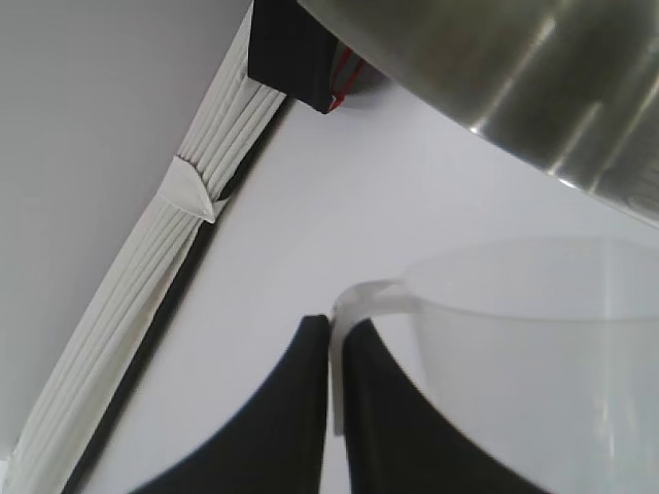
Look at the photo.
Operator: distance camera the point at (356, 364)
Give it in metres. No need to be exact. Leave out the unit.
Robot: 0.10
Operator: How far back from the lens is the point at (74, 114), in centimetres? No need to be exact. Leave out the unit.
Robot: 91
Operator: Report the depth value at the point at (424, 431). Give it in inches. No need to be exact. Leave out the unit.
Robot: 3
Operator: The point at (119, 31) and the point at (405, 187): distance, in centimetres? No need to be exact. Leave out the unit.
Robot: 55
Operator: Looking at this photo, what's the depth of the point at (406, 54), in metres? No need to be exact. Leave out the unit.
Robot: 0.24
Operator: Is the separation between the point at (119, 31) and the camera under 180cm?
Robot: Yes
